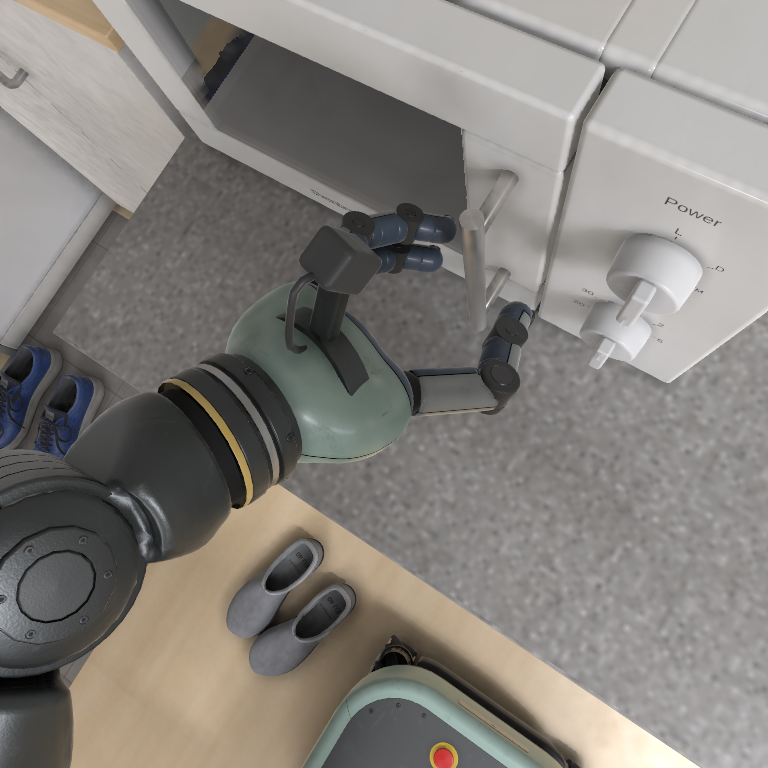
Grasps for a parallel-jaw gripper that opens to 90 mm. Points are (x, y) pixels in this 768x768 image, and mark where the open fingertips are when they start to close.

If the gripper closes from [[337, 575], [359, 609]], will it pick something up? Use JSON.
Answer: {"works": false, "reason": "slips"}

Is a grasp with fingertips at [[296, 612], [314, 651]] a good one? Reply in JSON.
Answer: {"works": true}

